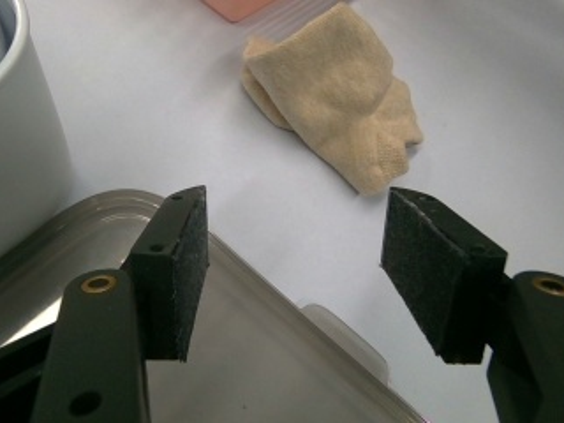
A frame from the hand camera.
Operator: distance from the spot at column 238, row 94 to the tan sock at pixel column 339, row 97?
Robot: Roughly 5.5 cm.
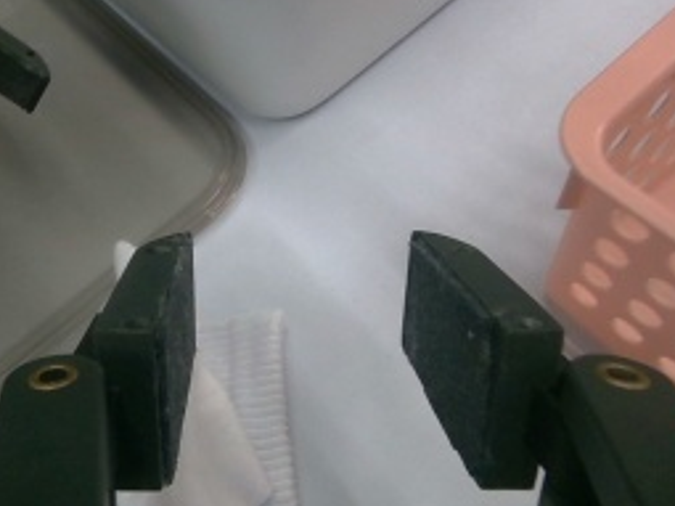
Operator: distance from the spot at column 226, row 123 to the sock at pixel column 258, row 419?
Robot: Roughly 13.2 cm.
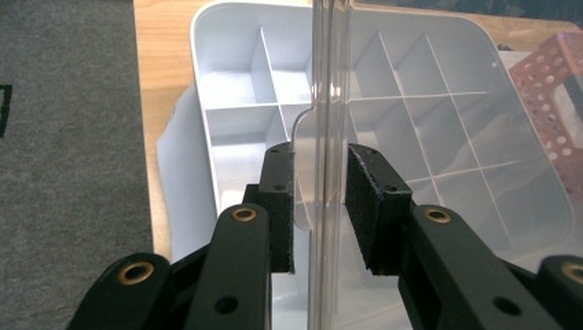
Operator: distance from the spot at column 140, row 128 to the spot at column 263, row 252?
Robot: Roughly 98.5 cm.
